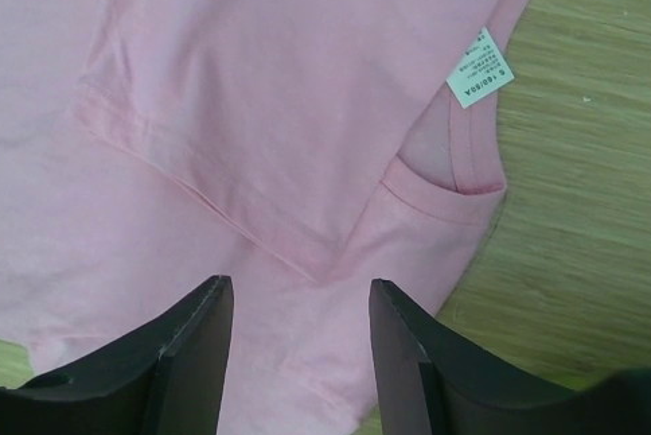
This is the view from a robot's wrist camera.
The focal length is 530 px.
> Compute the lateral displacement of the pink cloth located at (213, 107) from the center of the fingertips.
The left-right offset of the pink cloth located at (213, 107) with respect to the end effector is 51mm to the left.
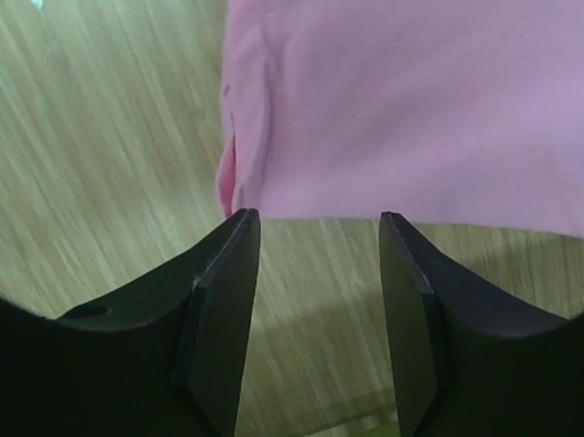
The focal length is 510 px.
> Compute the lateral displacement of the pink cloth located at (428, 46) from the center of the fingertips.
The left-right offset of the pink cloth located at (428, 46) with respect to the end effector is 43mm to the right.
